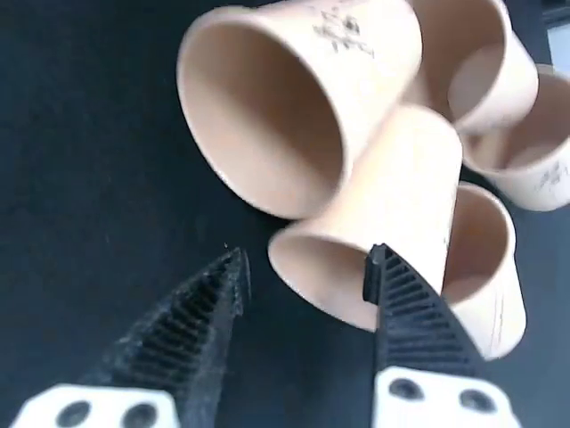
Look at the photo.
depth difference (pixel 157,159 farther than pixel 17,141):
3 centimeters
farther of pixel 142,364 and pixel 147,223:
Pixel 147,223
nearer the camera, pixel 566,105 or pixel 201,183:
Pixel 201,183
depth to pixel 127,181:
15 centimeters
pixel 201,183–pixel 147,223 distance:
3 centimeters
